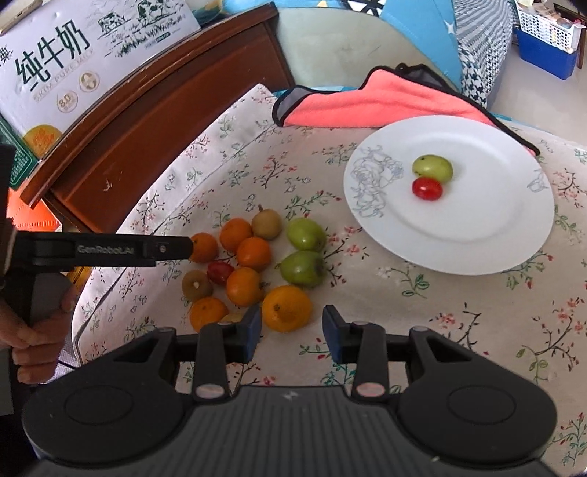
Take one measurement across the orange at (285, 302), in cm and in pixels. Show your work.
Physical size ~ 3.3 cm
Opposite edges: (284, 285), (289, 332)
Size in pixels = sqrt((289 - 284)**2 + (332 - 285)**2) = 47 px
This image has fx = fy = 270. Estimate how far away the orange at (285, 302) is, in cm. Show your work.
Distance from the camera = focal length * physical size / size in pixels = 270 * 3.3 / 47 = 19.0 cm
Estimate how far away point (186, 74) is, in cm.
32.1
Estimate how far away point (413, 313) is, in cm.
17.0
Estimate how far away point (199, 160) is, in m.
0.367
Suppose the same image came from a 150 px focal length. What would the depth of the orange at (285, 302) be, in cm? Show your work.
Distance from the camera = focal length * physical size / size in pixels = 150 * 3.3 / 47 = 10.5 cm
